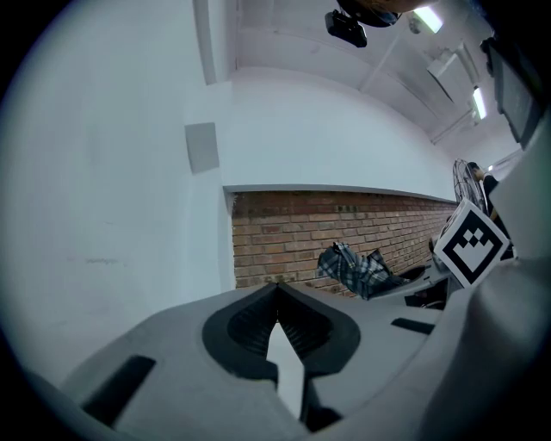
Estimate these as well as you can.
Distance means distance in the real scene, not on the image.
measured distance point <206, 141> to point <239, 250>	59.2cm
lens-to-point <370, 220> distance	89.9cm
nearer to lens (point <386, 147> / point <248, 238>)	point <248, 238>
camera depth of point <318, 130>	81.5cm
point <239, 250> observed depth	72.2cm
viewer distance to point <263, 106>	80.0cm
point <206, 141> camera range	50.2cm
